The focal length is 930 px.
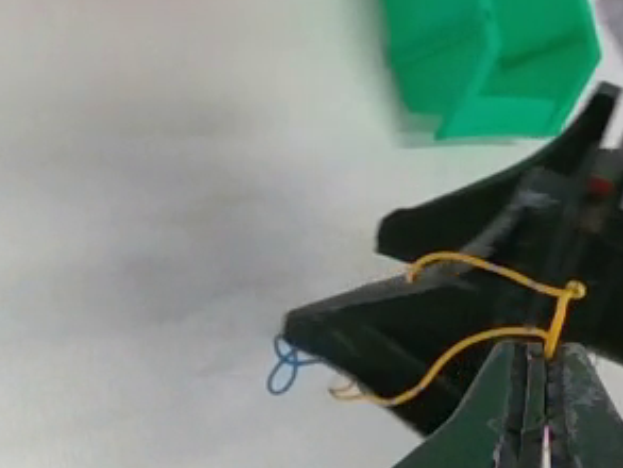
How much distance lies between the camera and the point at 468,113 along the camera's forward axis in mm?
528

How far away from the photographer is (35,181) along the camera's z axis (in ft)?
1.313

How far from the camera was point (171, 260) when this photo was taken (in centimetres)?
43.1

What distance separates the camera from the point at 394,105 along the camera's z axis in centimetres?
54.9

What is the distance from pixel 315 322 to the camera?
12.77 inches

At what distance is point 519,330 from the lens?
27.7 cm

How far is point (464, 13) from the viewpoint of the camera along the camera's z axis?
50.5 centimetres

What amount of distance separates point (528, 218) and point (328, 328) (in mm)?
87

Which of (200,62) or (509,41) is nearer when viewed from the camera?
(200,62)

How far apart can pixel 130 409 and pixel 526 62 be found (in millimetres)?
344

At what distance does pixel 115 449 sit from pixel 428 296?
0.162 meters

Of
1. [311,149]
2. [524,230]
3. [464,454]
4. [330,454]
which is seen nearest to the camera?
[464,454]

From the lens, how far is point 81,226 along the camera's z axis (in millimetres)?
409

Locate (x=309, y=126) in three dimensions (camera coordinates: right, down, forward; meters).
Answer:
(0.001, -0.056, 0.502)

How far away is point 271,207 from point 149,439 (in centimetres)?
12.7

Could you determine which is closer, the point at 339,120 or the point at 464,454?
the point at 464,454

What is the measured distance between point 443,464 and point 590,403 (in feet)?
0.080

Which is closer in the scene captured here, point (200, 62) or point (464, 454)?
point (464, 454)

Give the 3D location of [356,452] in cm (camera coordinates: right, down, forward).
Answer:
(2.3, 11.0, 47.3)

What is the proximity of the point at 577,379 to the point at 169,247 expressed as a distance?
0.331 meters

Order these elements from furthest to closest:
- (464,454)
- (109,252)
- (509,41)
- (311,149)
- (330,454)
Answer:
1. (509,41)
2. (311,149)
3. (330,454)
4. (109,252)
5. (464,454)

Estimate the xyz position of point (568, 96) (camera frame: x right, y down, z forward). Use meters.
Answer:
(0.164, -0.089, 0.578)

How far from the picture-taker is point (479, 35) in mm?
496
